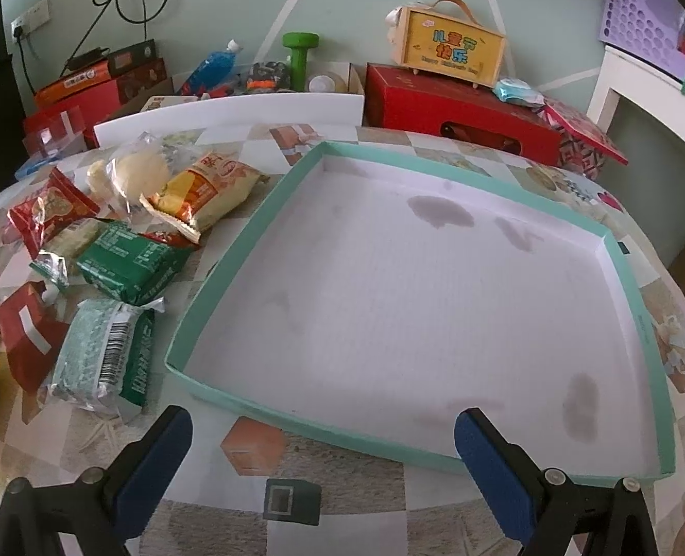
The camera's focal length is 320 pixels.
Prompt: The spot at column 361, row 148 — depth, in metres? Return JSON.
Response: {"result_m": 0.264}

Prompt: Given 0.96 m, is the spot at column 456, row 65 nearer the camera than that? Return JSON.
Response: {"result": true}

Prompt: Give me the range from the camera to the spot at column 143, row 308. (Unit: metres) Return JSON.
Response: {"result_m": 0.146}

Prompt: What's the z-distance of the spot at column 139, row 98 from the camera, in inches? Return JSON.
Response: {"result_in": 17.7}

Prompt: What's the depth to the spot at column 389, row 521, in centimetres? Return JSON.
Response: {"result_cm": 10.8}

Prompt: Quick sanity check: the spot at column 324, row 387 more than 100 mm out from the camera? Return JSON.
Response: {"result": true}

